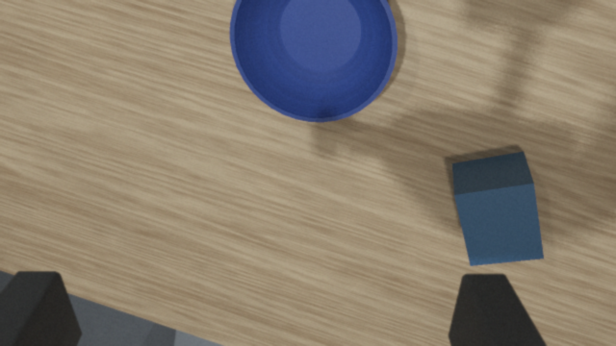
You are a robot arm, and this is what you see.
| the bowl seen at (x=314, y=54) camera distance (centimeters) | 33.2 |
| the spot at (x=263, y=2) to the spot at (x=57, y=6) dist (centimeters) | 16.0 |
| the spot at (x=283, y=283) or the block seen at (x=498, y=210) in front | block seen at (x=498, y=210) |
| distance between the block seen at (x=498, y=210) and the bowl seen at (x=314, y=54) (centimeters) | 15.9 |
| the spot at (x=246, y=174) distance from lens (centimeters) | 40.1 |
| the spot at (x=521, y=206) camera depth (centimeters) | 31.8 |
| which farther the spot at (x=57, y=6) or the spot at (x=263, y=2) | spot at (x=57, y=6) |
